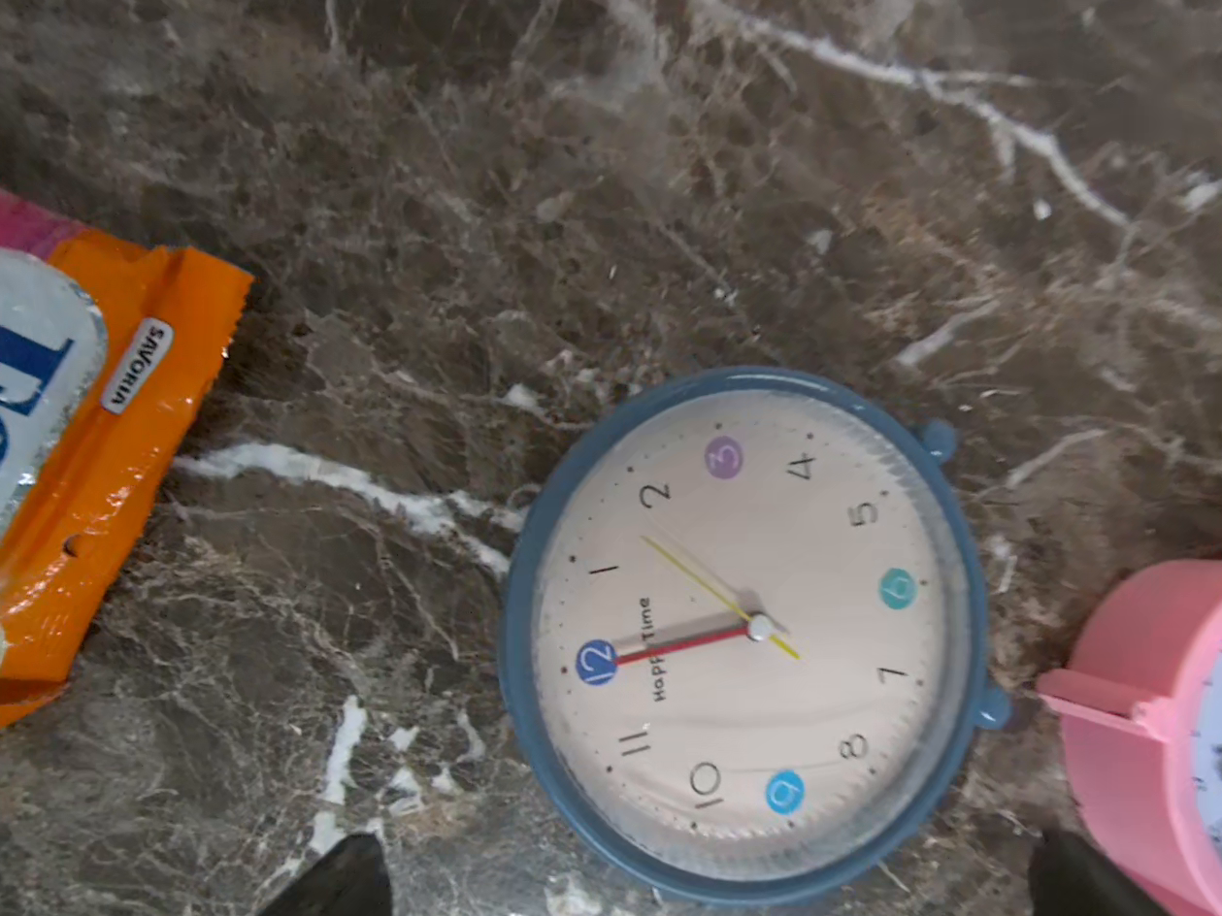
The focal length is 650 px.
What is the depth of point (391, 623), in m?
0.179
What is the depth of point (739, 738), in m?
0.166
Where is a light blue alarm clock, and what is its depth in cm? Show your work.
Pixel: (751, 692)
Edges: (502, 688), (984, 588)
Size in the image = sqrt((984 - 502)^2 + (688 - 588)^2) = 492 px
Real size: about 12.2 cm
Distance from the camera = focal length * real size / size in the image = 650 * 12.2 / 492 = 16.1 cm
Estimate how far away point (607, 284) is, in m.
0.196
